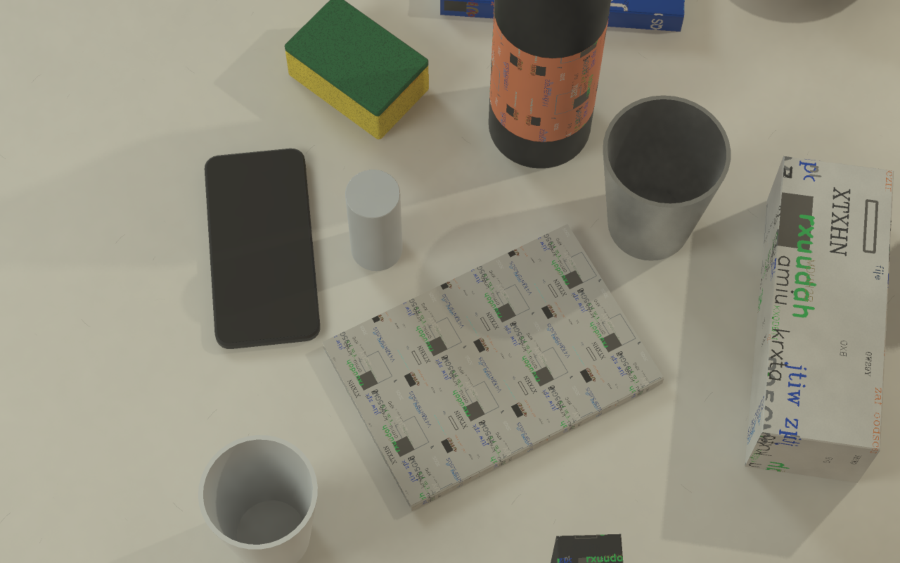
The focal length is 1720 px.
what is distance between the sponge near (x=357, y=67) and the cup near (x=663, y=170)
A: 50 cm
B: 235 cm
C: 109 cm
D: 23 cm
D: 23 cm
Where along the depth axis is the book near (x=491, y=365), counting from the camera?
A: 173 cm
B: 118 cm
C: 253 cm
D: 370 cm
B: 118 cm
What's the camera depth reading for the cup near (x=663, y=170)?
A: 379 cm
B: 666 cm
C: 216 cm
D: 123 cm
D: 123 cm
Measure the book near (x=491, y=365) to the phone near (x=261, y=249), straight line.
A: 30 cm
B: 18 cm
B: 18 cm
What distance is pixel (x=776, y=300) from the camera at?
A: 114 cm
B: 25 cm
C: 12 cm
D: 53 cm
A: 114 cm
Could you estimate how far the sponge near (x=357, y=67) is from the camera?
A: 383 cm
B: 125 cm
C: 219 cm
D: 71 cm
B: 125 cm
Is distance camera to the phone near (x=261, y=249) smaller than 200 cm?
A: Yes
B: No
A: Yes
Is pixel (x=292, y=49) more than 90 cm from where the picture was taken?
A: Yes
B: No
A: Yes
